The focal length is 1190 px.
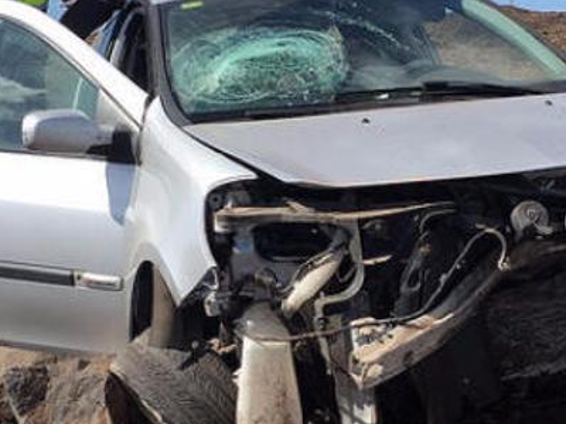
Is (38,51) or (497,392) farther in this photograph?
(38,51)

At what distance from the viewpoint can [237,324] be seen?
11.3ft

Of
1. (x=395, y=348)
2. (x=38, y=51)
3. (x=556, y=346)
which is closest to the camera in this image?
(x=395, y=348)

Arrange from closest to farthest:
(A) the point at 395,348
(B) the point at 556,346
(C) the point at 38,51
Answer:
(A) the point at 395,348
(B) the point at 556,346
(C) the point at 38,51

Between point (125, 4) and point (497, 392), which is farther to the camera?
point (125, 4)

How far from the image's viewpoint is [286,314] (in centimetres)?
338

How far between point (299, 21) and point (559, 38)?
176ft

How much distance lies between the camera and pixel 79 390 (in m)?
4.48

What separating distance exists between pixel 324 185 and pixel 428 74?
1.25 m

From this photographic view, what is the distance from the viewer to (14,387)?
464cm

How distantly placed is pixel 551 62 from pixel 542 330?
1.37m

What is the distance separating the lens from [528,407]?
3897 millimetres

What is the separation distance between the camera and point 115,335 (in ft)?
14.0

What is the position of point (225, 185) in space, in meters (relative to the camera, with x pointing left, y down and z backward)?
(0.16, -0.08, -3.44)

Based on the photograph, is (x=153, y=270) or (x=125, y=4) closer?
(x=153, y=270)

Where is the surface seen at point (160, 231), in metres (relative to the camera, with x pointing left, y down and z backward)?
(0.38, 0.06, -3.78)

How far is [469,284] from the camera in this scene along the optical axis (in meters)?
3.37

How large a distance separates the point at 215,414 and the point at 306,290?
2.01 feet

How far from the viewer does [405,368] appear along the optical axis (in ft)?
10.7

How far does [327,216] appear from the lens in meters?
3.34

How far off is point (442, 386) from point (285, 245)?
674 mm

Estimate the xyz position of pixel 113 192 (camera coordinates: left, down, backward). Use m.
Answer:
(0.58, -0.07, -4.16)

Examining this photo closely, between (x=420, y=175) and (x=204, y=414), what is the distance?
102 cm
